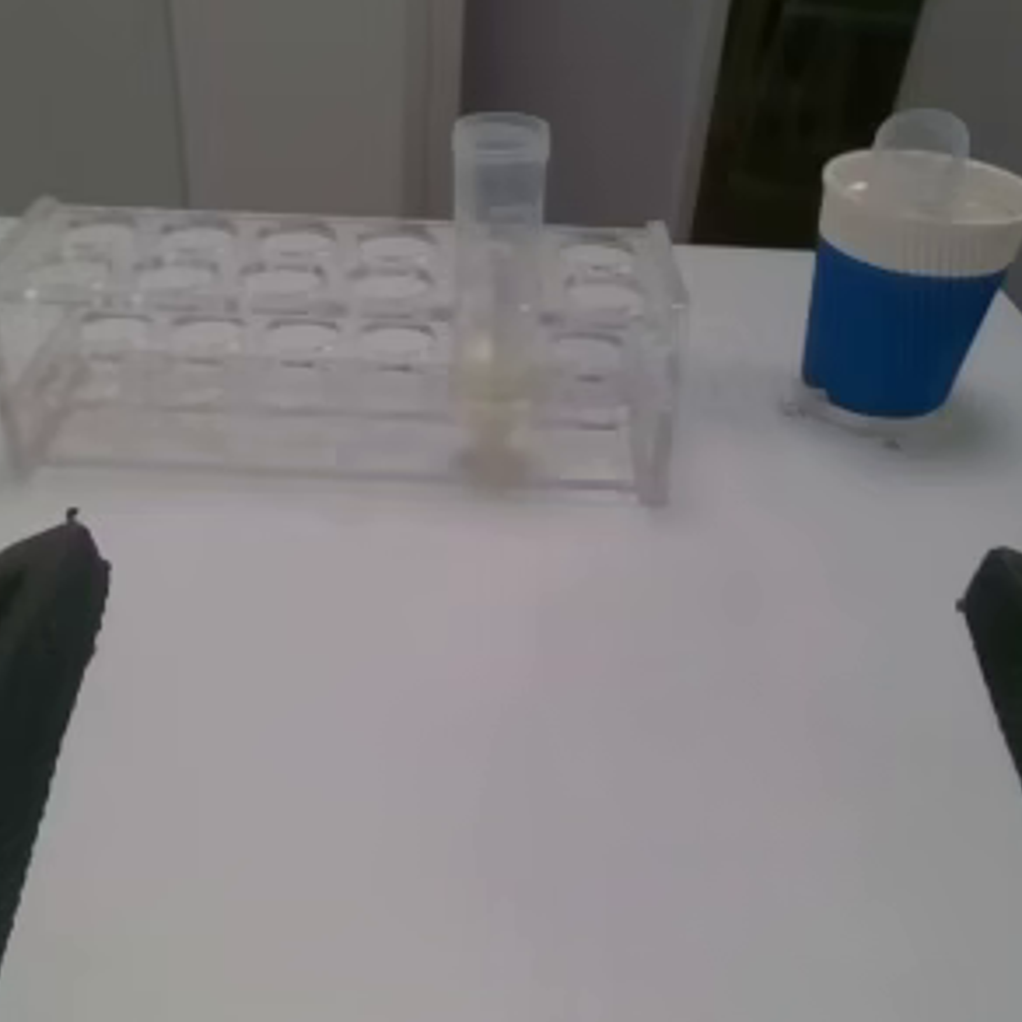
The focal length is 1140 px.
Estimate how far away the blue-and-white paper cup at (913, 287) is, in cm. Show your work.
Actual span: about 6.4 cm
Edges: (816, 276), (993, 296)
Span in pixels = sqrt((993 - 816)^2 + (296 - 276)^2) = 178 px
Depth = focal length * actual span / span in pixels = 1140 * 6.4 / 178 = 41.0 cm
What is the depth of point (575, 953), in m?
0.269
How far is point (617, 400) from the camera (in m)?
0.410
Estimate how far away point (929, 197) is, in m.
0.405
